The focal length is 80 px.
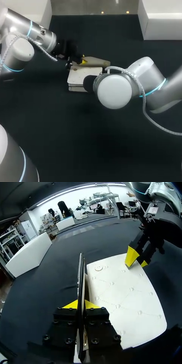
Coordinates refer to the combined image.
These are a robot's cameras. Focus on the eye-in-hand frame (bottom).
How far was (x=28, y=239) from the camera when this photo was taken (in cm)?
301.4

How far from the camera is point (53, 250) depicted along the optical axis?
1.785ft

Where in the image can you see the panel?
(122, 295)

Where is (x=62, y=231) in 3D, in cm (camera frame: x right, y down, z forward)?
(-43.3, -67.3, 109.8)

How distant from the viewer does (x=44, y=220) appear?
380.9cm

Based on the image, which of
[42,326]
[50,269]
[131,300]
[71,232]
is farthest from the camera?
[71,232]

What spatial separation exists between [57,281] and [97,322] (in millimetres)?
259

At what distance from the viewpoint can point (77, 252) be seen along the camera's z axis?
40.8 cm

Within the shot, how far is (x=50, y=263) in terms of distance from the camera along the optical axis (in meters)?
0.404

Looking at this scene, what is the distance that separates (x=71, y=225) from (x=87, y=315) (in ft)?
5.042

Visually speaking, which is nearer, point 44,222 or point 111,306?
point 111,306

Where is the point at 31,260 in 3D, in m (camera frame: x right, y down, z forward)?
(-0.368, -0.078, 0.394)

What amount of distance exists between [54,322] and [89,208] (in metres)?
5.643

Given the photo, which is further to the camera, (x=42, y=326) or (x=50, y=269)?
(x=50, y=269)

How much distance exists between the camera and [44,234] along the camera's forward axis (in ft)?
1.870

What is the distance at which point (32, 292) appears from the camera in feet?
0.907

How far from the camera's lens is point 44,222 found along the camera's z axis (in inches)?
154.51

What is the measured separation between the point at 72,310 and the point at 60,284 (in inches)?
8.26
